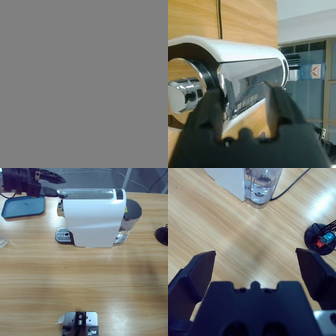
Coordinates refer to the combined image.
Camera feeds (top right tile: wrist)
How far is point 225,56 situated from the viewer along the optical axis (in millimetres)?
122

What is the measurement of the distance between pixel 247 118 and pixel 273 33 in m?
0.545

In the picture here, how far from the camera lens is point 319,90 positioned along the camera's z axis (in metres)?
2.849

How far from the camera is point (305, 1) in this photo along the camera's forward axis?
200.1 cm

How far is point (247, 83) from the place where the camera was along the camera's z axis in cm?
13.7

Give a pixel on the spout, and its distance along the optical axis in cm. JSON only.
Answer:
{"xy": [168, 97], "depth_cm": 11.6}

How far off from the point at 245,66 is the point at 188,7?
29.0 cm

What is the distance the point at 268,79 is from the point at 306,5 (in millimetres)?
2181

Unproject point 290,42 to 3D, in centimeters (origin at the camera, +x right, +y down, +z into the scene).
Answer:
(52.9, -57.8, 214.1)

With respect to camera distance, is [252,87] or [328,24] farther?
[328,24]

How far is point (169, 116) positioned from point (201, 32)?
27.1 centimetres

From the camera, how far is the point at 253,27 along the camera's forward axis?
25.56 inches

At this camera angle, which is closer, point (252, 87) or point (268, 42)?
point (252, 87)

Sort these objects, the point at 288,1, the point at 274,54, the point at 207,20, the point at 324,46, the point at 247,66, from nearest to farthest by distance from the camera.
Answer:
1. the point at 247,66
2. the point at 274,54
3. the point at 207,20
4. the point at 288,1
5. the point at 324,46

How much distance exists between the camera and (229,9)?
1.592 feet

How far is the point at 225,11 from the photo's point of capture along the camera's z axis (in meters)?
0.466

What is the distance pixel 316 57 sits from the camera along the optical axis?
2797mm

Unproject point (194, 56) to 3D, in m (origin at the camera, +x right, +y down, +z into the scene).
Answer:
(-0.051, -0.025, 0.129)

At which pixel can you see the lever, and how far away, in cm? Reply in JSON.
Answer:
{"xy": [184, 94], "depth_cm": 11.3}
